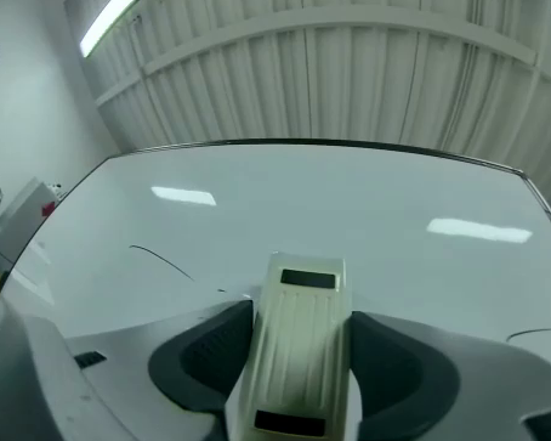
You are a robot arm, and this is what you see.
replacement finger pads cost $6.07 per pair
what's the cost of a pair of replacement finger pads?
A pair costs $6.07.
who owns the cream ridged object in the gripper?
Can't tell who owns it from the photo.
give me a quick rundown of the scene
A gripper with dark finger pads is holding a cream, ridged object in front of a big glossy white panel with a dark edge. The panel has a few thin dark marks and some light reflections on it. Behind it are a ribbed, pale wall or ceiling and a bright strip light.
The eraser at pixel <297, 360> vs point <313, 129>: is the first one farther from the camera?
no
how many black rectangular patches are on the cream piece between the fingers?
Two black patches.
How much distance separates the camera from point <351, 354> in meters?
approx. 0.079 m
